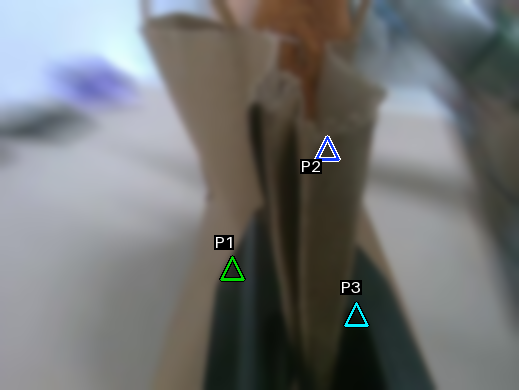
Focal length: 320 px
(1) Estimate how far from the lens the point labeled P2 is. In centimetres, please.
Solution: about 5 centimeters
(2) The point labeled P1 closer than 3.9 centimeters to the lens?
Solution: no
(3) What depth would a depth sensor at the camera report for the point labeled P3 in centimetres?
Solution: about 6 centimeters
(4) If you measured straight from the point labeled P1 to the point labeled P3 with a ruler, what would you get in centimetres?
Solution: about 3 centimeters
